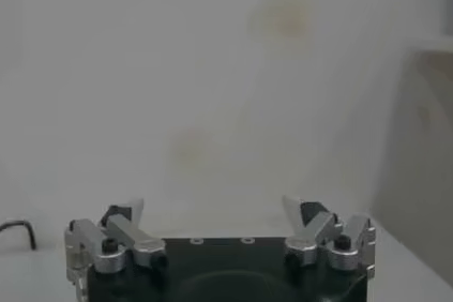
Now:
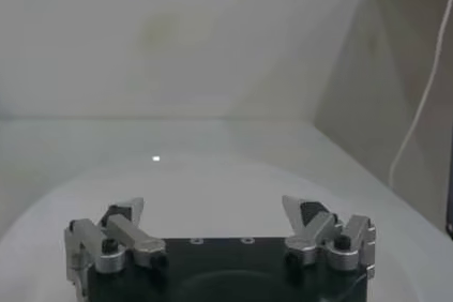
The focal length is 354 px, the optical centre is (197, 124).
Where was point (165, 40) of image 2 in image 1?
[196, 152]
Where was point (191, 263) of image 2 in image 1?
on the gripper
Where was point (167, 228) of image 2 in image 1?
out of view
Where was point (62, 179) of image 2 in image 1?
out of view
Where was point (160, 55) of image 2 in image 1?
[193, 167]
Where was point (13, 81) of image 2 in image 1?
[53, 213]
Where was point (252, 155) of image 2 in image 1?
hidden
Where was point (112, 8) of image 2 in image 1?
[140, 129]
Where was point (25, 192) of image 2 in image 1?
out of view
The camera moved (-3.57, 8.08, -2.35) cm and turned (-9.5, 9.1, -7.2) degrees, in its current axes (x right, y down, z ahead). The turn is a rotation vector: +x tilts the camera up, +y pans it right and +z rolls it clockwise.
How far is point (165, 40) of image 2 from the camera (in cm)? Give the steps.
In image 1: (196, 152)
Lens distortion: small
Corrected for the turn = (196, 152) rotated by (9.5, -9.1, 7.2) degrees = (139, 89)
Disparity in y = 89 - 40 = 49 px
Pixels from centre = 89 - 124 = -35 px
Depth = (focal length * move down - pixels from centre * move ahead) / disparity = (354 * 8.08 - (-35) * (-2.35)) / 49 = (2860.32 - 82.25) / 49 = 2778.07 / 49 = 56.7 cm
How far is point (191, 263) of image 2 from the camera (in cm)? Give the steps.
In image 1: it moves with the camera, so can't triangulate
Depth by eye ≈ 14.9 cm
